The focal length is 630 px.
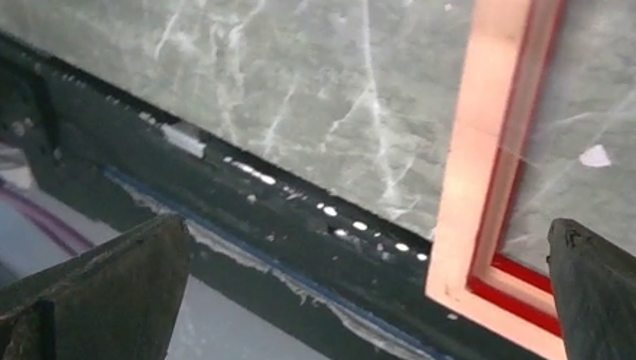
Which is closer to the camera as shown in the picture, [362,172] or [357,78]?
[357,78]

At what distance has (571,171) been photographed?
205 millimetres

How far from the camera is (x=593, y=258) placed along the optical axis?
11.0 centimetres

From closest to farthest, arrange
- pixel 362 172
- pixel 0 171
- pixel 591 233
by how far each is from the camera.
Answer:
1. pixel 591 233
2. pixel 362 172
3. pixel 0 171

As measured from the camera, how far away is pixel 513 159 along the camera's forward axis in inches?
8.16

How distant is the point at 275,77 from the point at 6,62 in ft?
0.728

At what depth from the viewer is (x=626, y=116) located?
18.2cm

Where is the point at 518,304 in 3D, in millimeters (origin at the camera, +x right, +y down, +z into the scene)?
(77, 48, 237)

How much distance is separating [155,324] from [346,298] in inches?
8.24

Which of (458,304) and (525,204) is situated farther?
(458,304)

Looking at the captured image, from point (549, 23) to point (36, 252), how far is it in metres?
0.536

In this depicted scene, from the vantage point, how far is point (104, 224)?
460 millimetres

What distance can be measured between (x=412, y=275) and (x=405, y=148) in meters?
0.069

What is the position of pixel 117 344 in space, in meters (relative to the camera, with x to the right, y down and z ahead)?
(-0.034, 0.029, 0.115)

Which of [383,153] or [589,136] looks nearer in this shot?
[589,136]

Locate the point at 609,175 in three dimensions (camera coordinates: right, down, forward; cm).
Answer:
(9.6, -0.1, 19.7)

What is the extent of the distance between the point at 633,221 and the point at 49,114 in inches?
13.79

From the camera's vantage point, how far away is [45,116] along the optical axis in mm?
411

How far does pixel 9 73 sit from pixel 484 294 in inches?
12.53

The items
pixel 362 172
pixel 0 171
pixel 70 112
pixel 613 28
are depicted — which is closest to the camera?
pixel 613 28

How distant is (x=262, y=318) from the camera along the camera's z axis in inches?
15.62

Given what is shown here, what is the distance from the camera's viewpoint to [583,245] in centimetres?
11.7

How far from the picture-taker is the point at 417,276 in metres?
0.287
